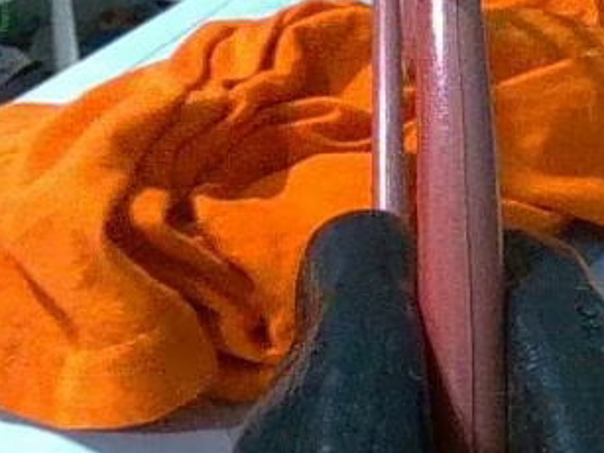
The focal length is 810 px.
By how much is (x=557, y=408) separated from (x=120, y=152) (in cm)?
16.2

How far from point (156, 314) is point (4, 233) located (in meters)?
0.051

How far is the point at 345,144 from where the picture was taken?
0.799 feet

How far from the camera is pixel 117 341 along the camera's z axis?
185 mm

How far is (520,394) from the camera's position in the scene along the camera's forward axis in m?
0.063

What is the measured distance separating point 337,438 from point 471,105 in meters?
0.039

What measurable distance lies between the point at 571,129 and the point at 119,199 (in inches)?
5.95

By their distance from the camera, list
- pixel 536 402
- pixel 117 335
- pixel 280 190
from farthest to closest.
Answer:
1. pixel 280 190
2. pixel 117 335
3. pixel 536 402

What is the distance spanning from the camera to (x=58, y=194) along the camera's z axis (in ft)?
0.639

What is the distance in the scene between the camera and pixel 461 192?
0.247 ft

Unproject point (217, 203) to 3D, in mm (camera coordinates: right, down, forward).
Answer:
(-21, -6, 210)

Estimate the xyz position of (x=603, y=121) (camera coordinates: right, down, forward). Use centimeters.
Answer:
(10.5, -3.7, 26.9)

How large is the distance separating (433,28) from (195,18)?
1.468 feet

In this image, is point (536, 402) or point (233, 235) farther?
point (233, 235)

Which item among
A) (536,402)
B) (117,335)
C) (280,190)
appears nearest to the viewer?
(536,402)

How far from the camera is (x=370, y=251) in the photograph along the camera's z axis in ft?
0.260

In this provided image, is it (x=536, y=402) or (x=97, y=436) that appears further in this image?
(x=97, y=436)

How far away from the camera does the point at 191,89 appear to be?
239mm

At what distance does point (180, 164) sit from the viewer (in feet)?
0.716

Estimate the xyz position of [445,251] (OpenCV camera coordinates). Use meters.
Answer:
(0.013, 0.002, 0.073)

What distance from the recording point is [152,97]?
0.734 feet

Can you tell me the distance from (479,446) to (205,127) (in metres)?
0.174

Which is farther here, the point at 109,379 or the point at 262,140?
the point at 262,140
